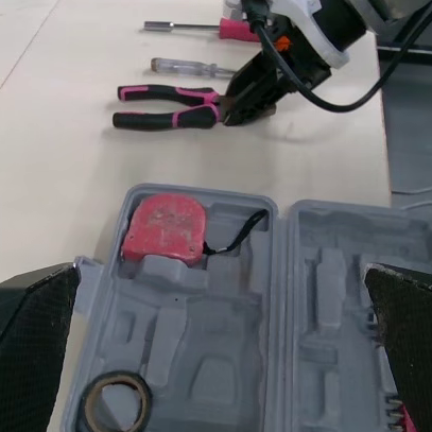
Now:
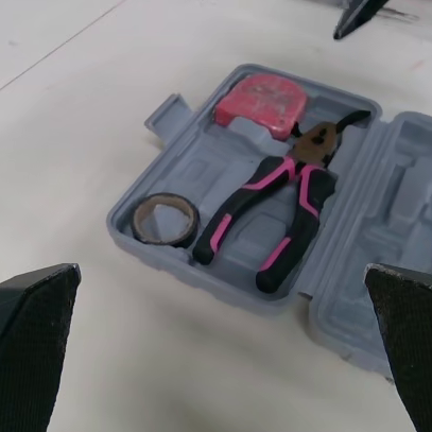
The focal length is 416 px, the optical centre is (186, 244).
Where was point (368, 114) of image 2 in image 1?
[265, 212]
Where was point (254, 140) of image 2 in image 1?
[172, 278]
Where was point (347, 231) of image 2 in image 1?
[289, 361]
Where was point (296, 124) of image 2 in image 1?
[205, 244]
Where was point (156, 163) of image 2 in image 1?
[87, 342]
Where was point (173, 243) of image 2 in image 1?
[135, 431]
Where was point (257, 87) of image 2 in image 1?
[156, 214]
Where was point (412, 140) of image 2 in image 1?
[311, 229]
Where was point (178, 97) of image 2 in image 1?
[83, 258]
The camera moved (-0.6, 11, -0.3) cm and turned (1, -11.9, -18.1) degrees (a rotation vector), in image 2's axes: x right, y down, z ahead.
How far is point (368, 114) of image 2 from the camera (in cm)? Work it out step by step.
In image 1: (265, 212)
Lens distortion: small
Corrected for the turn = (265, 212) rotated by (-1, 11.9, 18.1) degrees = (364, 259)
Parallax in y = 259 − 114 = 145 px
Pixels from centre = 259 − 244 = 15 px
Depth = (focal length × move down − pixels from centre × move ahead) / parallax = (416 × 11 − 15 × (-0.3)) / 145 = (4576 − (-4.5)) / 145 = 4580.5 / 145 = 31.6 cm
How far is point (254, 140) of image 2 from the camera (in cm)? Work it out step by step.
In image 1: (172, 278)
Lens distortion: small
Corrected for the turn = (172, 278) rotated by (-1, 11.9, 18.1) degrees = (246, 293)
Parallax in y = 293 − 140 = 153 px
Pixels from centre = 293 − 244 = 49 px
Depth = (focal length × move down − pixels from centre × move ahead) / parallax = (416 × 11 − 49 × (-0.3)) / 153 = (4576 − (-14.7)) / 153 = 4590.7 / 153 = 30.0 cm
